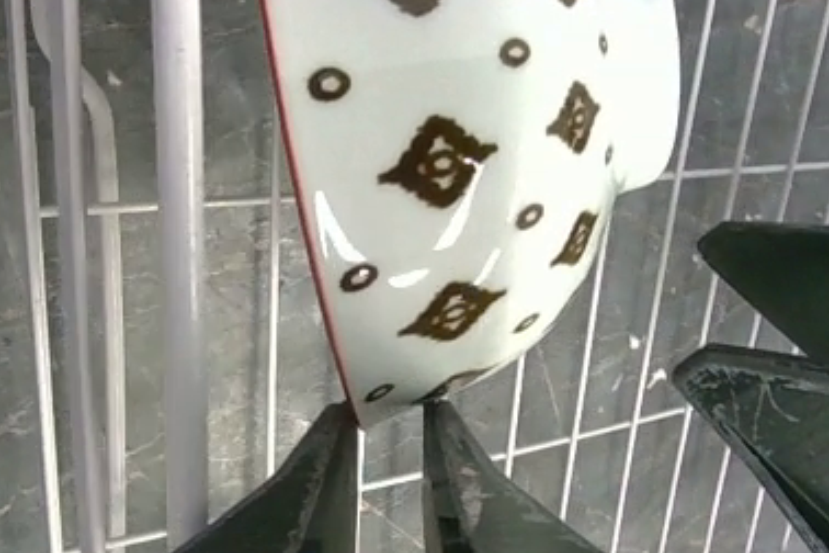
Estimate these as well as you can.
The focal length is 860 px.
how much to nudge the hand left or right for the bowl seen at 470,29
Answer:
It comes to 11mm to the right.
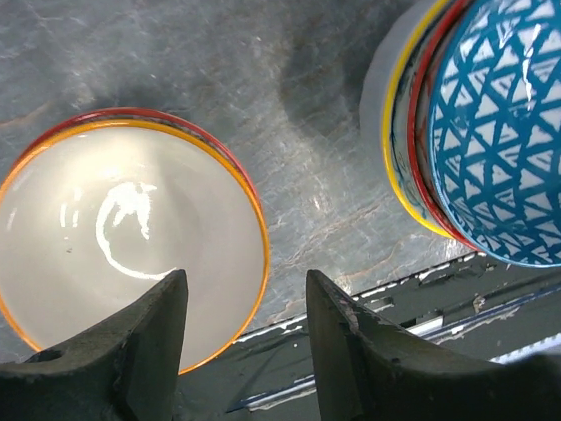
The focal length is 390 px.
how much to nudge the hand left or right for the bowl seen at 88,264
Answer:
It comes to 74mm to the left.
